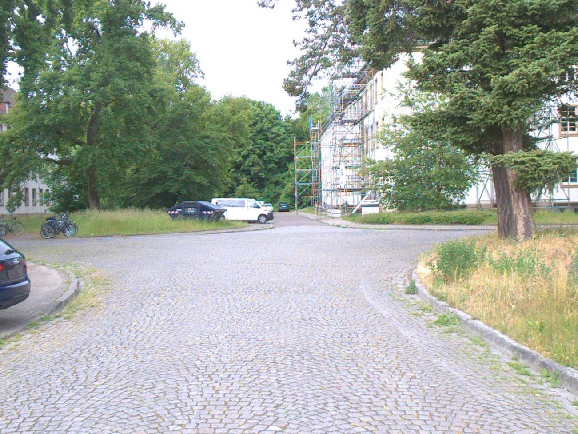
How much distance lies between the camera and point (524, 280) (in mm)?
10620

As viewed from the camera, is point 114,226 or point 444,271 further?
point 114,226

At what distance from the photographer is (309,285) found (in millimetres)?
13956

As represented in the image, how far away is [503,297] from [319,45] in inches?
493

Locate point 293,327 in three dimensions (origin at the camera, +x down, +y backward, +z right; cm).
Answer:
(136, -926, 6)

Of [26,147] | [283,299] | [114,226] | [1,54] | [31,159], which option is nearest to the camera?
[283,299]

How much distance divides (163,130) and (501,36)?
61.6 meters

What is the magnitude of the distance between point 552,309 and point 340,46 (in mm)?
12606

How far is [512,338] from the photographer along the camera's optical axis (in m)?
8.14

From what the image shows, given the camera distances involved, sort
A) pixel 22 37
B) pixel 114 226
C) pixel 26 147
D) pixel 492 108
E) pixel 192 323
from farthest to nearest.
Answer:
pixel 26 147
pixel 114 226
pixel 22 37
pixel 492 108
pixel 192 323

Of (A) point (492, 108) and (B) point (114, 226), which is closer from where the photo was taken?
(A) point (492, 108)

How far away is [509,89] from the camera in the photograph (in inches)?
610

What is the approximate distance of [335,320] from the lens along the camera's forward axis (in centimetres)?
986

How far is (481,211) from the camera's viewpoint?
42.2 meters

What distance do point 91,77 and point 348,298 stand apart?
4740cm

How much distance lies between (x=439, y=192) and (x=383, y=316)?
4288cm

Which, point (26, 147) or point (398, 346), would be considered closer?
point (398, 346)

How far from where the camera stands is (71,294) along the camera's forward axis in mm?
12514

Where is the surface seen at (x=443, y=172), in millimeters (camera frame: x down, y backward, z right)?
(-2588, -44179, 9434)

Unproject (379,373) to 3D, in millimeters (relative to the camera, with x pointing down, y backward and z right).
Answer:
(1378, -6685, 834)

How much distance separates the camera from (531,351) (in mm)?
7435

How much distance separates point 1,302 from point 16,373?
2.57 meters

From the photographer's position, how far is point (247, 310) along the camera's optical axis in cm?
1083
